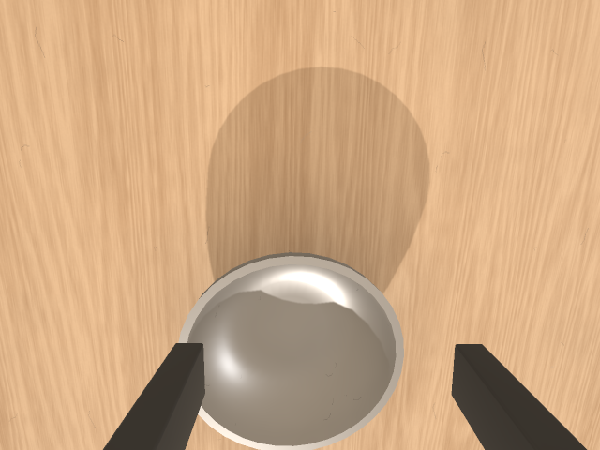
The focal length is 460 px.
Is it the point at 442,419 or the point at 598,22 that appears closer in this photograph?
the point at 598,22

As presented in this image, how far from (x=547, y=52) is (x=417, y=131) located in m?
0.05

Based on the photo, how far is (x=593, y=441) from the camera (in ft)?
0.72

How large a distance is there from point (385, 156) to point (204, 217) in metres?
0.07

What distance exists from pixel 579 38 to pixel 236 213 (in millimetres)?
139

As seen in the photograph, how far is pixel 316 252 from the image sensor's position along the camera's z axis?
0.593 feet

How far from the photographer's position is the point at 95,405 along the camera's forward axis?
7.71 inches

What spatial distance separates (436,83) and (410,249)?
2.51 inches

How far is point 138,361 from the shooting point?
191 millimetres

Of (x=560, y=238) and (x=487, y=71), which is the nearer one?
(x=487, y=71)

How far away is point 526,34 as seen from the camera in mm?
161

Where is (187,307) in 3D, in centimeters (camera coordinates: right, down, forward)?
(-4.5, 3.4, 18.5)

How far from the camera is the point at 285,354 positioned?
0.19m

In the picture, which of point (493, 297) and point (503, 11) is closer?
point (503, 11)

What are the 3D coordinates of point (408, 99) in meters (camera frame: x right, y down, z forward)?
(0.039, -0.045, 0.165)

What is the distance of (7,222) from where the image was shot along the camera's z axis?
169 millimetres

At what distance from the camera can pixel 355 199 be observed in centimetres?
17.5
